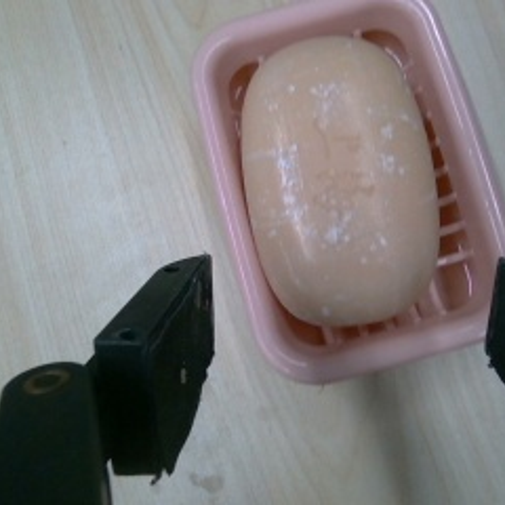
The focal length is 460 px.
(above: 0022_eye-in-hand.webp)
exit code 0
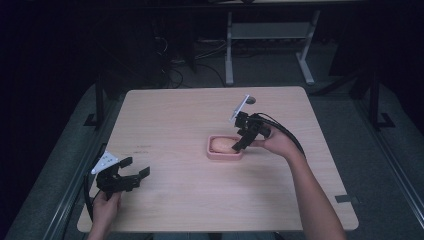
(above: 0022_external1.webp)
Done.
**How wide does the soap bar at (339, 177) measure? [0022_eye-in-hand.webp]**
About 6 centimeters.

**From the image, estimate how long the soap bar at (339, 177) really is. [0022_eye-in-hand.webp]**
About 9 centimeters.

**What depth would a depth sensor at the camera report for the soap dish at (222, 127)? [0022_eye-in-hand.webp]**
About 15 centimeters.

